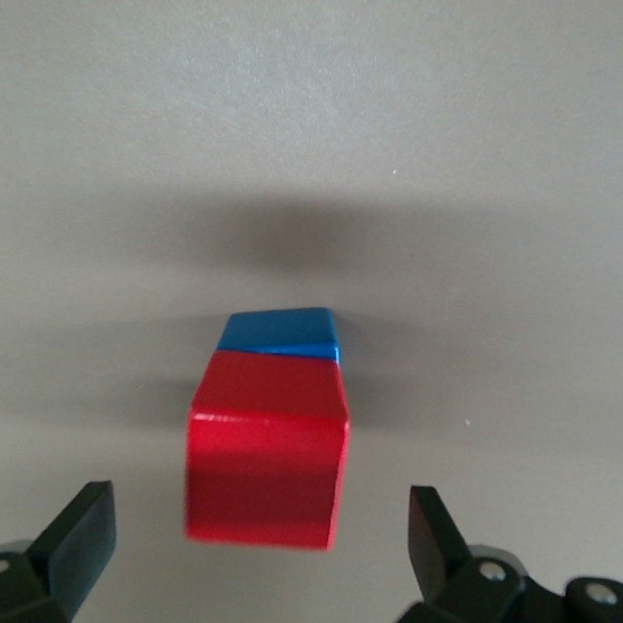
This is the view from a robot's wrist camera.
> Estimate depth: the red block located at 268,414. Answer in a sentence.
The distance from the camera to the red block located at 268,414 is 133 millimetres.
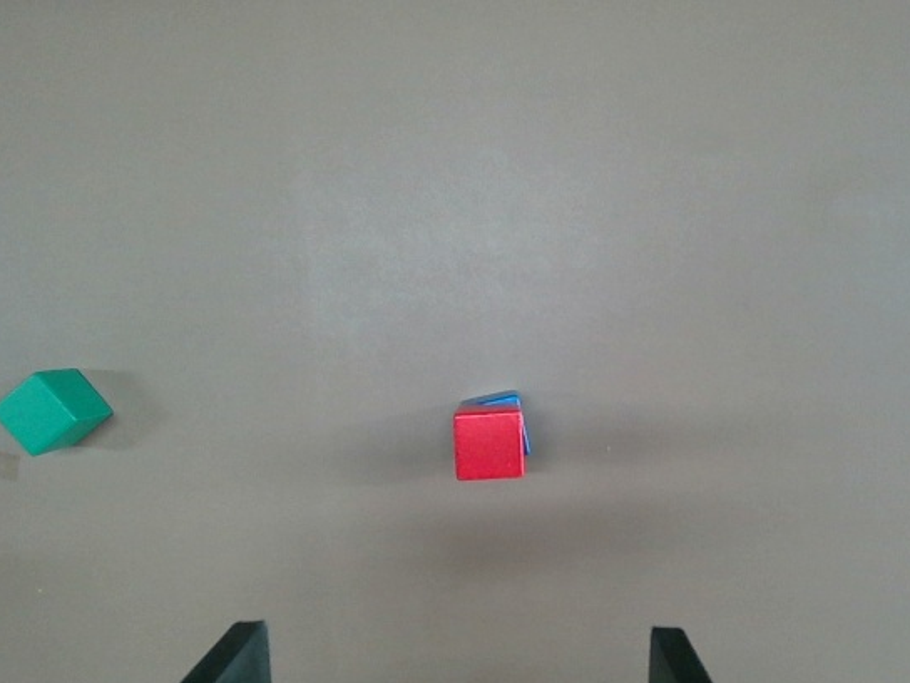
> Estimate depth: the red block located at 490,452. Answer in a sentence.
The distance from the camera to the red block located at 490,452 is 460 millimetres.
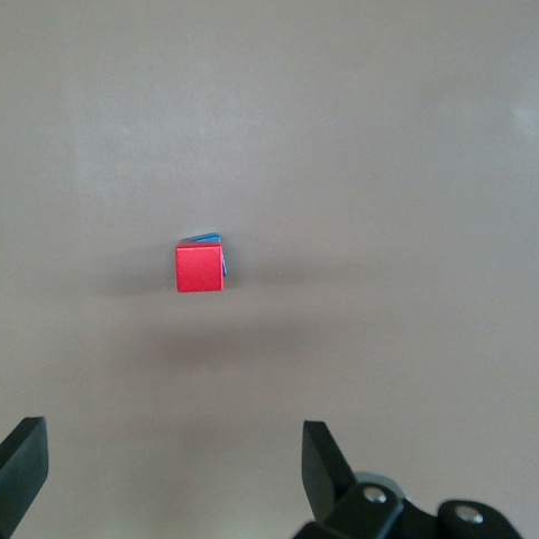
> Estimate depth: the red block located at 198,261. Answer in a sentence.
The distance from the camera to the red block located at 198,261 is 450 millimetres.
